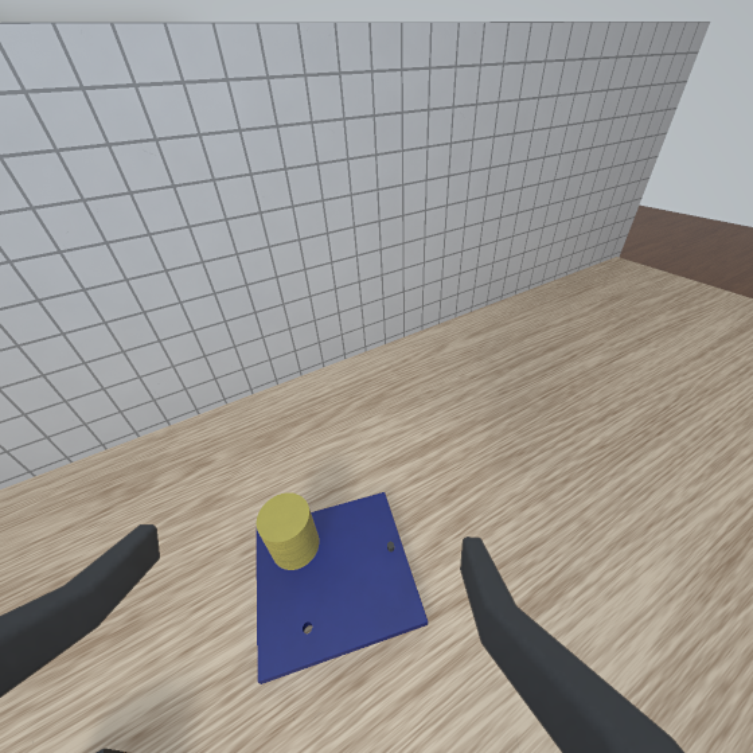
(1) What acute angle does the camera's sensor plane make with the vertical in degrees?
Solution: 40°
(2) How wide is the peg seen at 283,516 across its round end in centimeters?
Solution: 4.7 cm
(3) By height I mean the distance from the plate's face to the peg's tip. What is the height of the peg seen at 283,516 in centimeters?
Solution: 5.6 cm
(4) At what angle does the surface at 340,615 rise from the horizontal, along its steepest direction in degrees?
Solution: 0°
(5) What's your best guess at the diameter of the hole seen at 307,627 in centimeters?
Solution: 0.8 cm
